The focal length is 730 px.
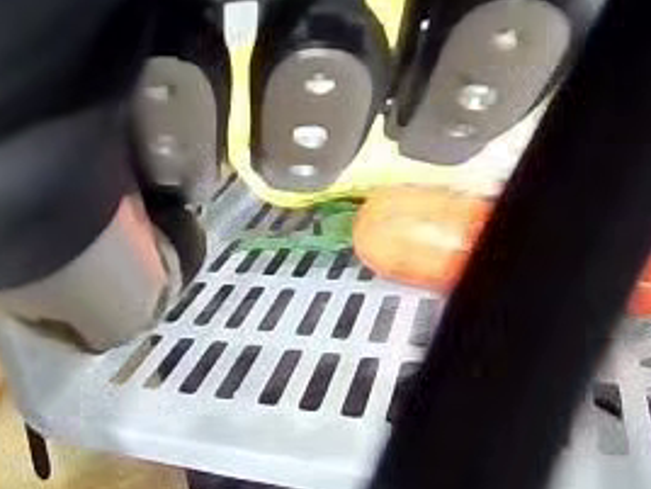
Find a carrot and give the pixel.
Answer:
(440,239)

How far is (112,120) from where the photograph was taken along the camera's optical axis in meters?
0.070

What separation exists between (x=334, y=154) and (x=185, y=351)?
0.208 meters

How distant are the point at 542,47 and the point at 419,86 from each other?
0.054ft

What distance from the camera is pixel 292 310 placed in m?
0.319

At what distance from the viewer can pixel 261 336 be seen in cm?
30.3

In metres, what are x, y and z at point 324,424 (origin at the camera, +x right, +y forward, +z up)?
(-0.001, 0.256, -0.061)

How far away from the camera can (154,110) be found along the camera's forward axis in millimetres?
90

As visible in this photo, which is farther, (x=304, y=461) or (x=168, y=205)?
(x=304, y=461)

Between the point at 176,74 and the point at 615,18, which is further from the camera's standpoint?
the point at 176,74

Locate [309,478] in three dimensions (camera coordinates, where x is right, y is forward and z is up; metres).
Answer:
(-0.006, 0.244, -0.075)

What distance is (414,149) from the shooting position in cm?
11.3

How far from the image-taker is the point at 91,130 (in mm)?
68

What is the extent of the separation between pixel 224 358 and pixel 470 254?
0.247 metres

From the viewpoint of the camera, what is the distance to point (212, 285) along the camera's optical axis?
342 mm

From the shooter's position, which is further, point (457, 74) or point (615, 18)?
point (457, 74)

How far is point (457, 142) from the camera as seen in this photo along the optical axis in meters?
0.110
